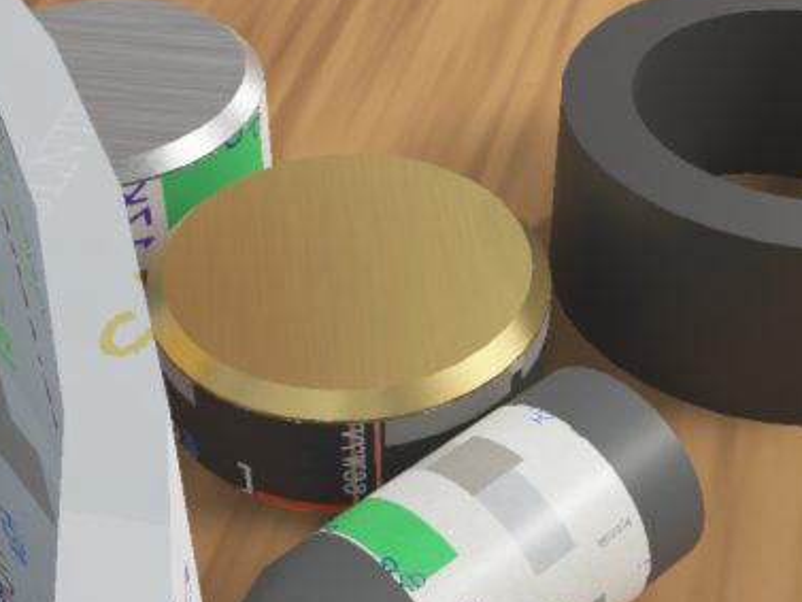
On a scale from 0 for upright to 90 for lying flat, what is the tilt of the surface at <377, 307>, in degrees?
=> 90°
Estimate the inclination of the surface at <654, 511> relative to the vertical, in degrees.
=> 32°
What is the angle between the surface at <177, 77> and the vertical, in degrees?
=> 90°
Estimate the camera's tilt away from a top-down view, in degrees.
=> 49°
